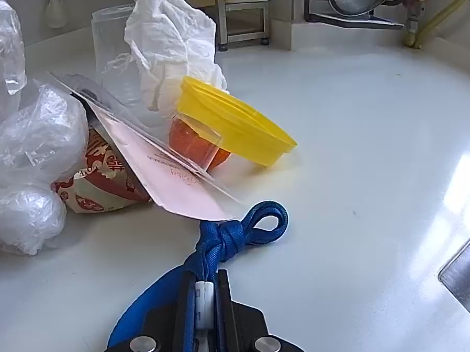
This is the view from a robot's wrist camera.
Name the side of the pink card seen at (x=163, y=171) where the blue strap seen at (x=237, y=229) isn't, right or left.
left
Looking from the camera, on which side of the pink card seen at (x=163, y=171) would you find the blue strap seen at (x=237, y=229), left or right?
right
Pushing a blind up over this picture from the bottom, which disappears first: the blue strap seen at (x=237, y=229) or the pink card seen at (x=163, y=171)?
the blue strap
